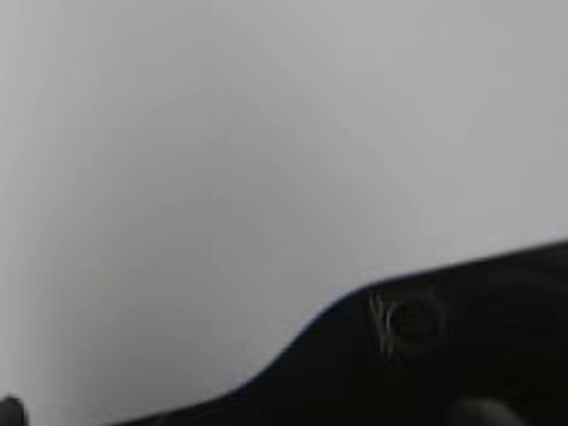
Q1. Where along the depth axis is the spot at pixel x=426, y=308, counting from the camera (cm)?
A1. about 32.8 centimeters

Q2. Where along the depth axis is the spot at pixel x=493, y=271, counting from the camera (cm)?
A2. about 33.3 centimeters

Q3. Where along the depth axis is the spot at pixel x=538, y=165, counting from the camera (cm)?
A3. about 33.6 centimeters

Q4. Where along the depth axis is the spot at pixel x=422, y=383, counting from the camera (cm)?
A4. about 32.8 centimeters

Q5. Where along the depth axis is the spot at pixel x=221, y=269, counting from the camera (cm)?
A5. about 31.6 centimeters

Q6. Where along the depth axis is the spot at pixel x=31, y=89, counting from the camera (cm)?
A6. about 30.5 centimeters

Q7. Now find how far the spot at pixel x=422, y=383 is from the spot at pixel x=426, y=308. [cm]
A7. about 2.3 centimeters

